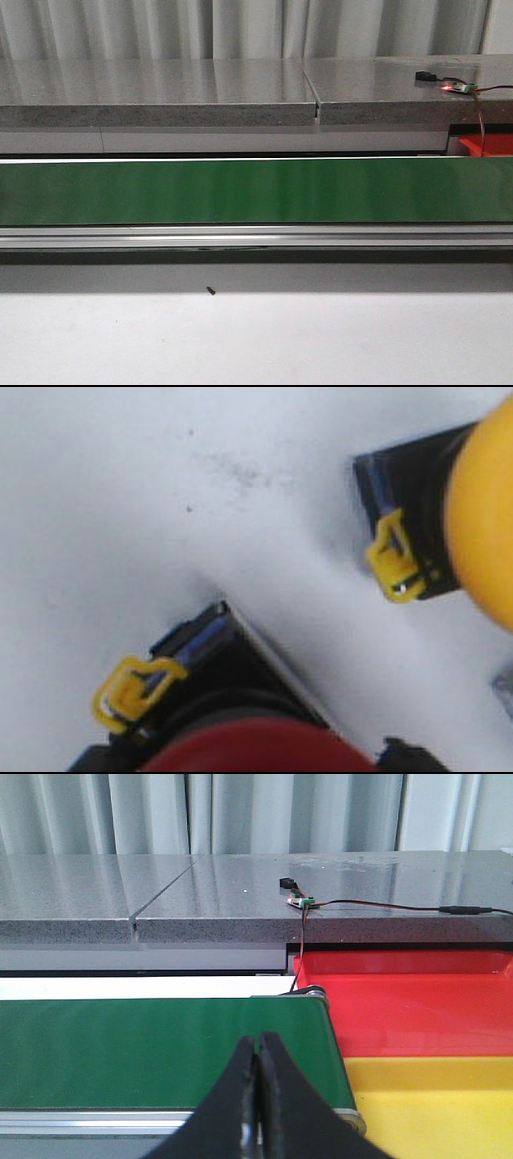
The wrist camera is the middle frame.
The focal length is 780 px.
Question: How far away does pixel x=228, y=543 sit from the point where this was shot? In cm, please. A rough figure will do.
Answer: 18 cm.

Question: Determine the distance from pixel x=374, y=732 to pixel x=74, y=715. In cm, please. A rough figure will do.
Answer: 7 cm.

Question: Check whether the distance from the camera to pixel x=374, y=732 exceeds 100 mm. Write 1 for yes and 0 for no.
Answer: 1

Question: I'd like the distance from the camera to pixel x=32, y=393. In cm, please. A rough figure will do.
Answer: 17 cm.

